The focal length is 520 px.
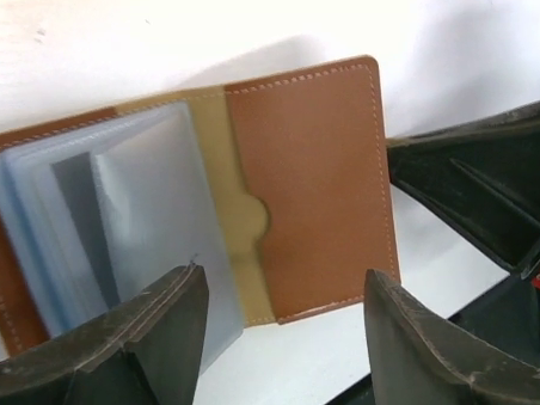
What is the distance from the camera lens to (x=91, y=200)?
16.4cm

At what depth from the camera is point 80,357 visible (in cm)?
8.2

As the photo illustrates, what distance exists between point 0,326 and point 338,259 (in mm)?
123

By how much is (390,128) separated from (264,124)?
9.9 centimetres

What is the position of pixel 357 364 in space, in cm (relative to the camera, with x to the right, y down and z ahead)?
(4.8, 8.8, 27.6)

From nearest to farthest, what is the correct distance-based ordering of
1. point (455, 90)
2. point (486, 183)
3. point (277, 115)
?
point (277, 115), point (486, 183), point (455, 90)

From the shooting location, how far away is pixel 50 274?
0.523 ft

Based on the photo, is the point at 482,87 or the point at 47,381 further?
the point at 482,87

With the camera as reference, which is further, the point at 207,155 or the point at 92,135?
the point at 207,155

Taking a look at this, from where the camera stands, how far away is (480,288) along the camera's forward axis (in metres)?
0.338

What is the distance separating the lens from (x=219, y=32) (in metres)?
0.205

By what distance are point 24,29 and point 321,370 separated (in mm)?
197

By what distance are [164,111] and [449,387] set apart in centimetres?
14.3

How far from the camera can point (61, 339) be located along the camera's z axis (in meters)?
0.092

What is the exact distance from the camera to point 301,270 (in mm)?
212

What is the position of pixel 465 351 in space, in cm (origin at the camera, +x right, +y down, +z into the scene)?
(3.2, 2.4, 8.2)

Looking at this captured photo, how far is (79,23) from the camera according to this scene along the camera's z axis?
175 mm

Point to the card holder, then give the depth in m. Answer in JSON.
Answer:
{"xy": [306, 191], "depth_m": 0.201}
